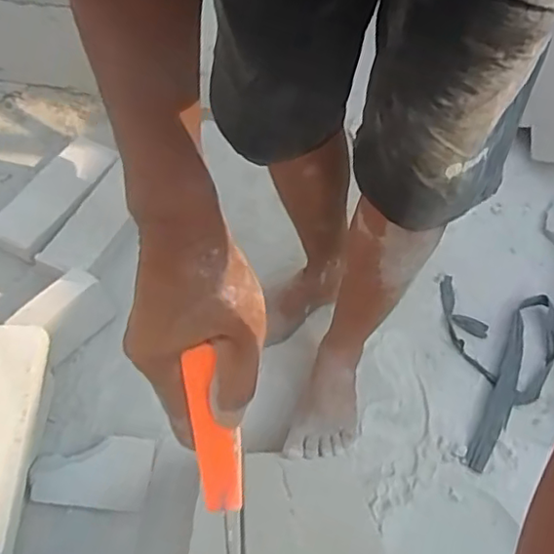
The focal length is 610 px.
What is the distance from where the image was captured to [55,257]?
3.610 feet

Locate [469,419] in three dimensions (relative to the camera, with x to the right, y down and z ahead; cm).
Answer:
(31.3, 23.1, 100.0)

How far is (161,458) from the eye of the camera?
0.93 meters

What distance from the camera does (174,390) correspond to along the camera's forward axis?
34.3cm

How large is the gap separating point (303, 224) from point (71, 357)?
456 millimetres

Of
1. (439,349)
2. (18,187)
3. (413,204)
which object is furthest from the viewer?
(18,187)

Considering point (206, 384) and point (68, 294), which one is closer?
point (206, 384)

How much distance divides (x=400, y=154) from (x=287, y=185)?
259 mm

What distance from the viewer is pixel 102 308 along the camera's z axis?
1.07 meters

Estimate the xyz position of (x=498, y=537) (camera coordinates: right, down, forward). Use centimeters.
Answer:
(32.5, 38.2, 90.9)

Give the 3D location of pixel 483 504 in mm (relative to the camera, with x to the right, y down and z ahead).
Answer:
(312, 344, 938)

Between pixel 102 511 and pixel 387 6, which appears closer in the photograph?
pixel 387 6

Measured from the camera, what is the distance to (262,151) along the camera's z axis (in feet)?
2.31

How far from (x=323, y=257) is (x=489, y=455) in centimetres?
40.8

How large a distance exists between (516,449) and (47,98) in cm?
117.7

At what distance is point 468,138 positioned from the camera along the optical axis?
59.3 cm

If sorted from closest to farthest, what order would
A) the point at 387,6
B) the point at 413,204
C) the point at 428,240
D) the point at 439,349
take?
the point at 387,6 → the point at 413,204 → the point at 428,240 → the point at 439,349

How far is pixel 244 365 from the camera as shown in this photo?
13.03 inches

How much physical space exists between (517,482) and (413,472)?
0.16 m

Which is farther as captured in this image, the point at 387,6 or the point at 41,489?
the point at 41,489

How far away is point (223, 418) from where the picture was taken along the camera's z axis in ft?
1.12

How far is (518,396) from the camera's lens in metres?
1.03

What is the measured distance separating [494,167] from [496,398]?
469 mm
